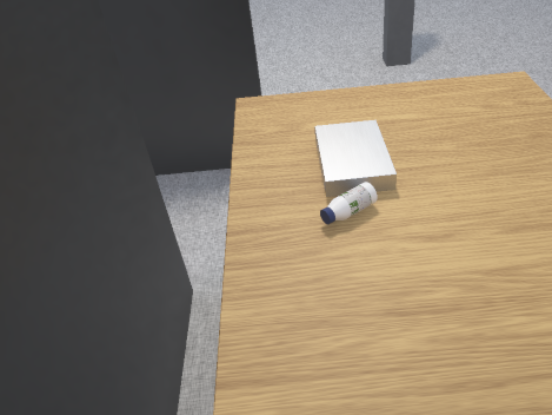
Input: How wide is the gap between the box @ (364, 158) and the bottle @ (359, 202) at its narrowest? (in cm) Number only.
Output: 1.0
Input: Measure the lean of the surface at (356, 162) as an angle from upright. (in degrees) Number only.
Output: 90
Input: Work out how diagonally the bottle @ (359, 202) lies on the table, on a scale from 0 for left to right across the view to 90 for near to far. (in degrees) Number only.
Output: 35
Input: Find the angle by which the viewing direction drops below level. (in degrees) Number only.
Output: 38
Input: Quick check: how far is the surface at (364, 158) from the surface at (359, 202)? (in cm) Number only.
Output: 13.6
